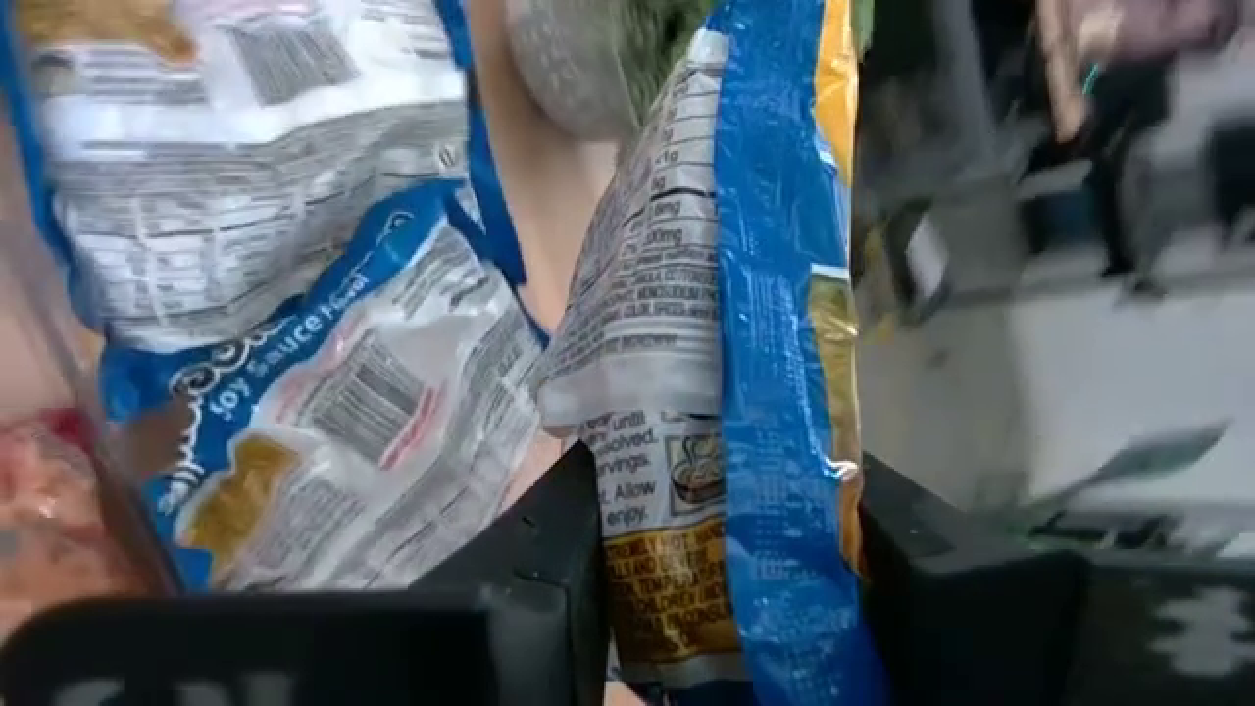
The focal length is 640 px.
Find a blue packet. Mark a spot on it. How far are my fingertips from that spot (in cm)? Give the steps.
Where the fingertips would meet: at (689, 463), depth ≈ 10.9 cm
Blue packet: at (355, 418), depth ≈ 17.2 cm
Forward = object depth - fingertip depth = 17.2 - 10.9 = 6.3 cm
Right of the fingertips ≈ -8.4 cm
Down from the fingertips ≈ -0.1 cm
Total distance = √(forward² + right² + down²) = √(6.3² + (-8.4)² + (-0.1)²) = 10.5 cm
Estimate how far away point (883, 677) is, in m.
0.064
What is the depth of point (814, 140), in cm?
7.9
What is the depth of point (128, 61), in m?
0.143
